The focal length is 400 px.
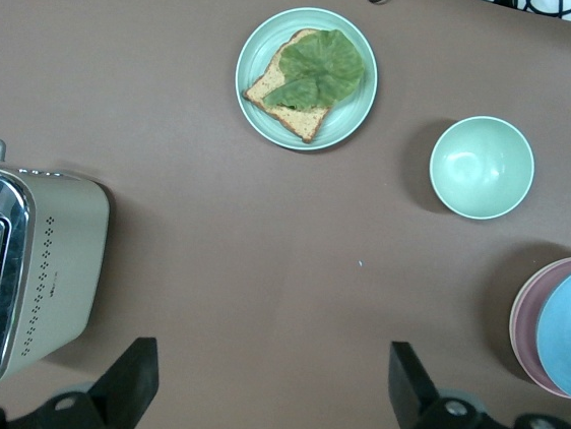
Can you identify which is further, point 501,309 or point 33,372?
point 33,372

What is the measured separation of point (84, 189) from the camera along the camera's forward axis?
54.1 centimetres

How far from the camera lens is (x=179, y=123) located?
1.923 feet

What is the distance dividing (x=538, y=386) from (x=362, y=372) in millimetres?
256

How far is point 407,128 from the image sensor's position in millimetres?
559

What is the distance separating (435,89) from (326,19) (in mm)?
184

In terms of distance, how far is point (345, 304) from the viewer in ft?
1.885

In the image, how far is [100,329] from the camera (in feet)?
1.988

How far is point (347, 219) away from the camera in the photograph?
57.1 cm

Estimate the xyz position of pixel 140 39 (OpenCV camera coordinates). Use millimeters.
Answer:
(-214, -260, 587)

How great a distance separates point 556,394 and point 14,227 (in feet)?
2.412

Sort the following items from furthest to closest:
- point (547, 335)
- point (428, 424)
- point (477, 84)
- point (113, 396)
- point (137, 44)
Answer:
point (137, 44)
point (477, 84)
point (547, 335)
point (113, 396)
point (428, 424)

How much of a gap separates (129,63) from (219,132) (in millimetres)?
171

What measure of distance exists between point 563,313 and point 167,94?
0.610 metres

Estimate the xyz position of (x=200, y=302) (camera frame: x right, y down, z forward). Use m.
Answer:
(-0.126, 0.131, 0.592)

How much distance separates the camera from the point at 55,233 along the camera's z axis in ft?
1.545

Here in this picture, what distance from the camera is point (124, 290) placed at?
23.66 inches

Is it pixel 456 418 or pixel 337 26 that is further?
pixel 337 26

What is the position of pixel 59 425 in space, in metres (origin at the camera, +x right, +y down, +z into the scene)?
(-0.057, 0.053, 0.100)

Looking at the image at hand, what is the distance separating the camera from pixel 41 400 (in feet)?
2.024

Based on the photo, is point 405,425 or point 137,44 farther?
point 137,44

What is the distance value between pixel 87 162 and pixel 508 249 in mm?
633

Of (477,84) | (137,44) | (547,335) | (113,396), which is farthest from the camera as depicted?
(137,44)
